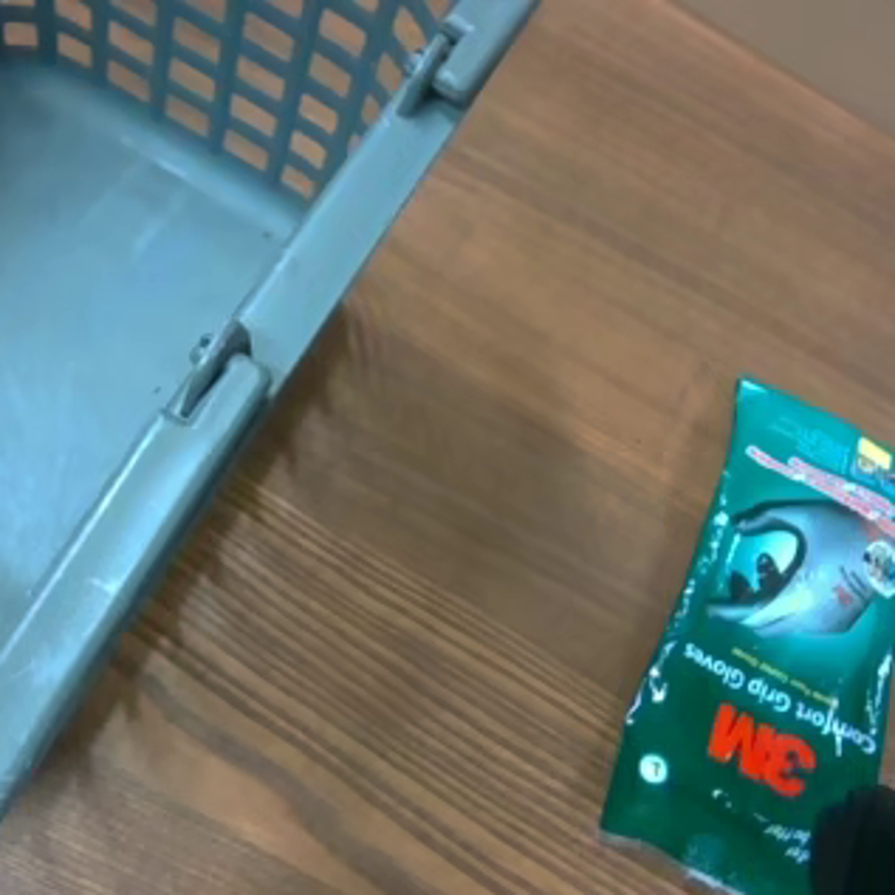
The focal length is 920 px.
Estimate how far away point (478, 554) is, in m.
0.487
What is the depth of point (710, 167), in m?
0.630
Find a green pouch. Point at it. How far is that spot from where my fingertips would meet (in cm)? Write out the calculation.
Where the fingertips would meet: pixel (386, 834), depth ≈ 9.5 cm
Green pouch: pixel (760, 710), depth ≈ 47.3 cm
Ahead = object depth - fingertip depth = 47.3 - 9.5 = 37.8 cm
Right of the fingertips ≈ 19.0 cm
Down from the fingertips ≈ 7.0 cm
Distance = sqrt(ahead^2 + right^2 + down^2) = sqrt(37.8^2 + 19.0^2 + 7.0^2) = 42.9 cm
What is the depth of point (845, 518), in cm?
51.8
